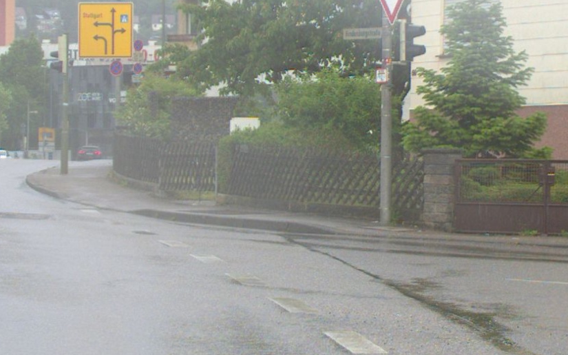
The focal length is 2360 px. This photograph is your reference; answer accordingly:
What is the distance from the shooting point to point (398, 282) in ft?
71.4

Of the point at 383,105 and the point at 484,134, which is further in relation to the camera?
the point at 383,105

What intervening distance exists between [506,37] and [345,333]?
56.3 ft

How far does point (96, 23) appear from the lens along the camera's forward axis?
208 ft

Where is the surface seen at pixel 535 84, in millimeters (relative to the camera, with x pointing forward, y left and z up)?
(37472, -3986, 1463)

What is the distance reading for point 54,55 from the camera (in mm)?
63439

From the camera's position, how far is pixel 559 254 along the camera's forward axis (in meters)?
27.1

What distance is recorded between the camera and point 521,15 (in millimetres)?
33604

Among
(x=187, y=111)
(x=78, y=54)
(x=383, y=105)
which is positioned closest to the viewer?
(x=383, y=105)

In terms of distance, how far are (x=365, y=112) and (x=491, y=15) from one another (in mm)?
4501

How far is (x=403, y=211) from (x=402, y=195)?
0.32 meters

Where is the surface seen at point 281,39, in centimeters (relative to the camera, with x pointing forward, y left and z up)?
(4302, 4, 250)

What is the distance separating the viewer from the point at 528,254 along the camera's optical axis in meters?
27.1

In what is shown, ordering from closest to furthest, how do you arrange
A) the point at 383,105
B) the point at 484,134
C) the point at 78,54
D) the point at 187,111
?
the point at 484,134 < the point at 383,105 < the point at 78,54 < the point at 187,111

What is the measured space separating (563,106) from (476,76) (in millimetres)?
3984

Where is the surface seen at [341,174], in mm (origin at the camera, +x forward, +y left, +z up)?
(34557, -850, 47)

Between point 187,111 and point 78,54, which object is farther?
point 187,111

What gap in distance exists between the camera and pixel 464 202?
32.3 metres

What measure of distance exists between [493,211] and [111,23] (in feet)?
107

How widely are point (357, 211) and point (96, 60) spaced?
30331 millimetres

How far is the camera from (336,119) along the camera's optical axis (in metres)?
37.7

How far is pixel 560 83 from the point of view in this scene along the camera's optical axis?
3687 cm

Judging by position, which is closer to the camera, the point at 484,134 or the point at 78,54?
the point at 484,134
